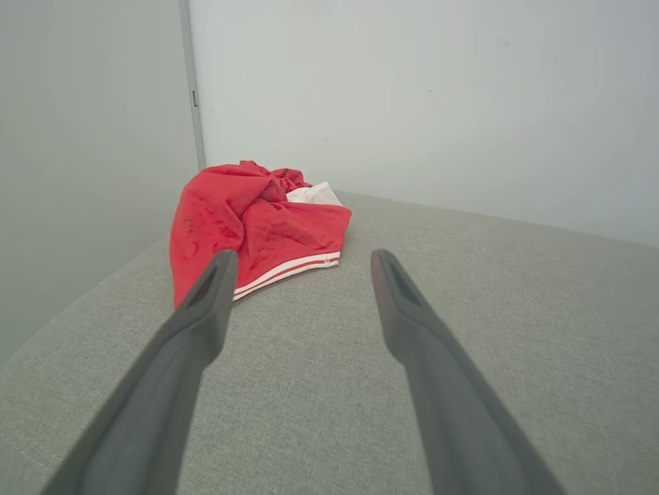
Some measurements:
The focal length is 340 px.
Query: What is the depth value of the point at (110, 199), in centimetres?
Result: Roughly 64 cm.
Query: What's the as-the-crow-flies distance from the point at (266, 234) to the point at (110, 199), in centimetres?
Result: Roughly 48 cm.
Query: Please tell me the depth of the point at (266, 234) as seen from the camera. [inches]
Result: Roughly 14 in.
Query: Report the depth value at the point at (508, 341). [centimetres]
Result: Roughly 28 cm.
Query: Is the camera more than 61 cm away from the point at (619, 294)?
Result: No.
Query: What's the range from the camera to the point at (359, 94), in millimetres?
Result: Roughly 695 mm.
